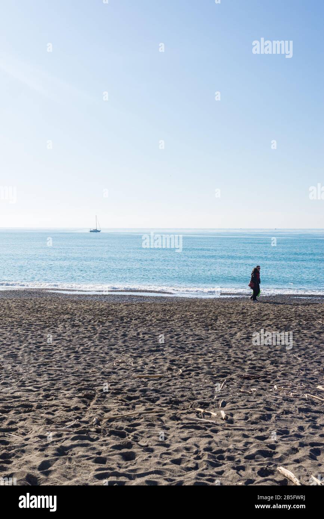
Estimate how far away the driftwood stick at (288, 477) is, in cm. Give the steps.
Edge pixels: (277, 467), (300, 485)
Physical size ≈ 35.7 cm
Apparent size = √((300 − 277)² + (485 − 467)²) = 29 px
Focal length ≈ 390 px
Distance from the camera = focal length × physical size / apparent size = 390 × 35.7 / 29 = 480.1 cm
